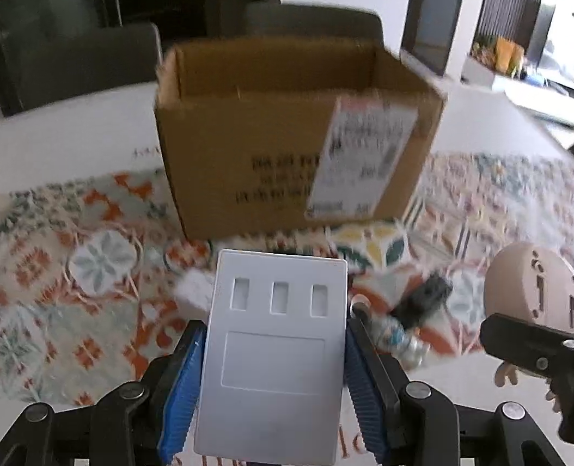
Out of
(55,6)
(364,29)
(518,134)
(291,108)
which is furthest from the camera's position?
(55,6)

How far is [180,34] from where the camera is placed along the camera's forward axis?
276.8 cm

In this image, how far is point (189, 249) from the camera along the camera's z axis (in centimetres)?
32.0

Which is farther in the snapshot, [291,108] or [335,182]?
[335,182]

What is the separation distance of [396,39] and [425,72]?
1726 mm

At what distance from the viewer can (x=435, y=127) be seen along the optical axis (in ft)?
0.900

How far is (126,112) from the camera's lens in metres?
0.508

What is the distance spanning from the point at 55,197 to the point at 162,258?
0.202m

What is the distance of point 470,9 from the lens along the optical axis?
1.984 metres

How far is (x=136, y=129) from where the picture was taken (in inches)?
18.48

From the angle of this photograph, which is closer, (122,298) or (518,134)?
(122,298)

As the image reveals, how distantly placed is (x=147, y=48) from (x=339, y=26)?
1.537 feet

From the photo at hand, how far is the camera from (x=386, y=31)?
1340mm

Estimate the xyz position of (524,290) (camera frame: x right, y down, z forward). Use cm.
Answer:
(10.5, 2.4, 11.9)

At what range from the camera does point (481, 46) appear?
6.839ft

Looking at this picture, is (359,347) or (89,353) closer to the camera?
(359,347)

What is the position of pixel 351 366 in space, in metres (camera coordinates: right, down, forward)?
(0.022, 0.044, 0.104)

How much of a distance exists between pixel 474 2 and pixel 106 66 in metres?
2.763

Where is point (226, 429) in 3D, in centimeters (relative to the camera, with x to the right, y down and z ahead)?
(-1.9, 6.4, 9.5)

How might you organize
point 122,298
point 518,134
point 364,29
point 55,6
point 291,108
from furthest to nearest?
point 55,6
point 364,29
point 518,134
point 122,298
point 291,108

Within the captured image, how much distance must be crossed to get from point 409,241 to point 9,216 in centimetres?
50.6

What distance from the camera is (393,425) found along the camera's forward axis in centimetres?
6.8

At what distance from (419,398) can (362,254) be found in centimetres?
26.2
